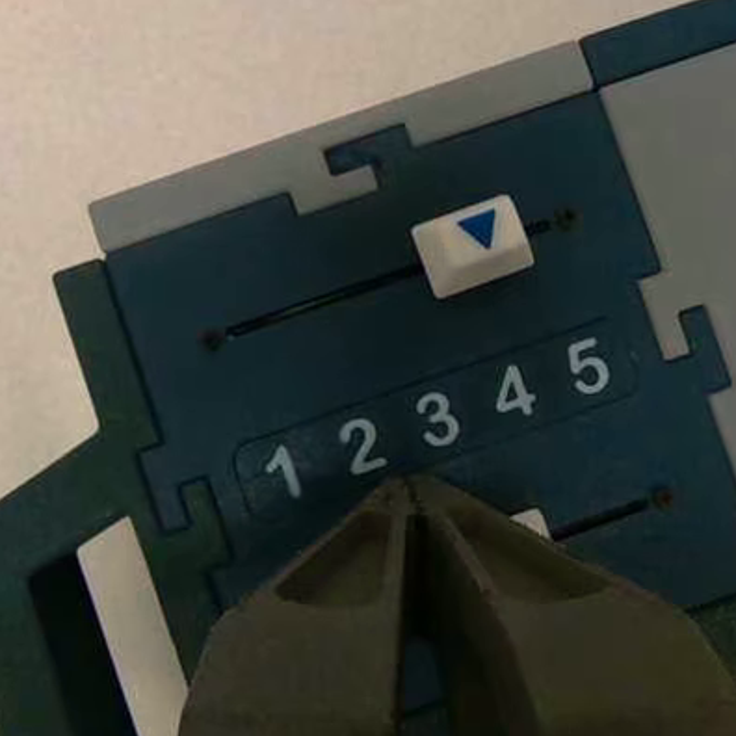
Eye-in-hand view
I'm curious how wide the top slider at (473, 246) is. -> 1.8 cm.
